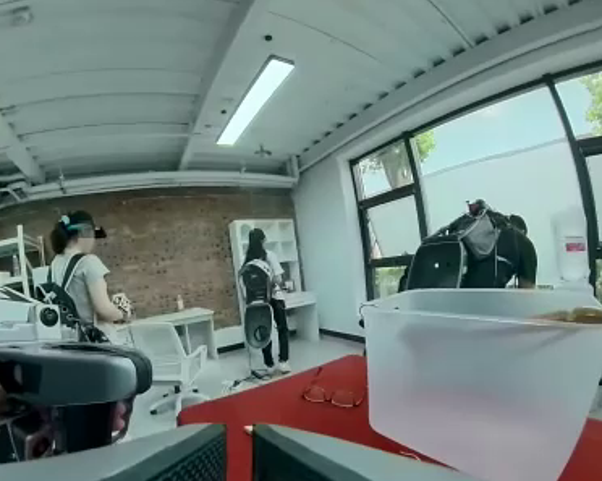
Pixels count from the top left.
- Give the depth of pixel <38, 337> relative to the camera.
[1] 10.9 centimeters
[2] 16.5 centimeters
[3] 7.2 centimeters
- 1
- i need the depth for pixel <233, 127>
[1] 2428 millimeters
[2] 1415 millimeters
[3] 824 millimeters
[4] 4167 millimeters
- 1
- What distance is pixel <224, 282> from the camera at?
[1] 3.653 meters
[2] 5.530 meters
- 1
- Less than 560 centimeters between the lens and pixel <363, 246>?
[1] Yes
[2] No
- 1
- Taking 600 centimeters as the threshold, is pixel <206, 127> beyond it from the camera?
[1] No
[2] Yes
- 1
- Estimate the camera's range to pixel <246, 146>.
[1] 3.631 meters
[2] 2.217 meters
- 1
